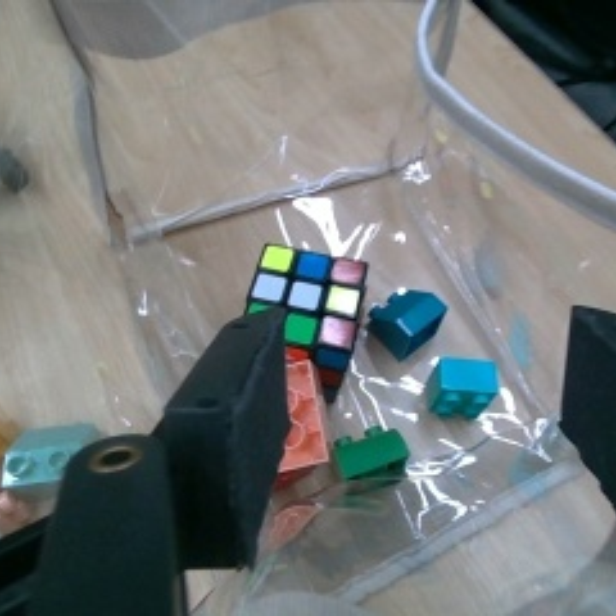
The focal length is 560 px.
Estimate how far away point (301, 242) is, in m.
0.365
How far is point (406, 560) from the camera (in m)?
0.271
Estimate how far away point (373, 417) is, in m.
0.310
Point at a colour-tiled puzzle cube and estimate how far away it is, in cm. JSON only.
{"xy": [309, 283], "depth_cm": 28.2}
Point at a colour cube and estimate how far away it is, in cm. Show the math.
Location: (460, 388)
Opposite edges: (459, 414), (464, 360)
Size in pixels = sqrt((464 - 459)^2 + (414 - 360)^2) = 54 px
Actual size ≈ 3.1 cm
Distance = focal length * actual size / size in pixels = 560 * 3.1 / 54 = 32.1 cm
